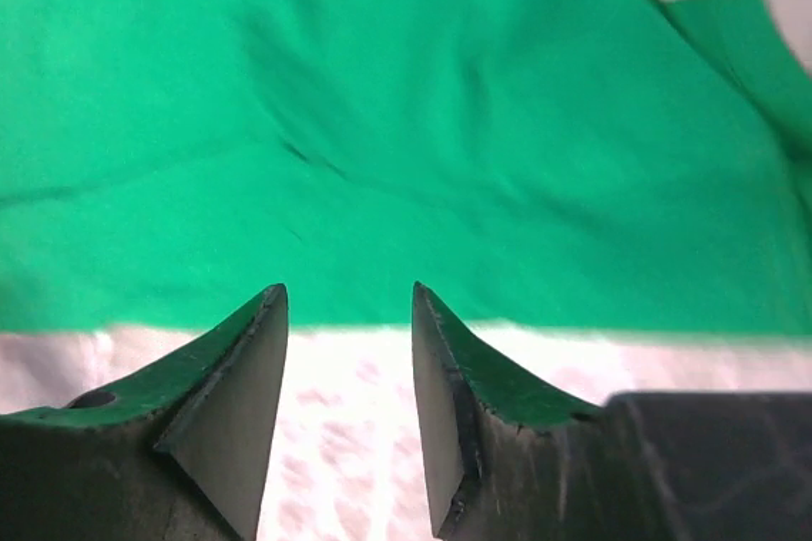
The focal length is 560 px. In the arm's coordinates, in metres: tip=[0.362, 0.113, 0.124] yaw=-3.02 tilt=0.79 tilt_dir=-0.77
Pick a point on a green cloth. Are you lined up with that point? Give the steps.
Green cloth: pixel (345, 96)
Spot straight below the gripper: (496, 211)
Gap right in the picture ≈ -0.076 m
Gap up in the picture ≈ 0.045 m
Picture right, in the arm's axes = (cos(yaw), sin(yaw)) = (cos(-3.02), sin(-3.02)) = (-0.993, -0.121)
Picture up, in the arm's axes = (-sin(yaw), cos(yaw)) = (0.121, -0.993)
Move = gap right · picture right + gap up · picture up = -0.076 · (-0.993, -0.121) + 0.045 · (0.121, -0.993) = (0.081, -0.035) m
Goal = tip + move = (0.362, 0.113) + (0.081, -0.035) = (0.443, 0.078) m
Length of the move = √(0.081² + (-0.035)²) = 0.088 m
Lined up (within 0.02 m)? 0.088 ≥ 0.02, so no
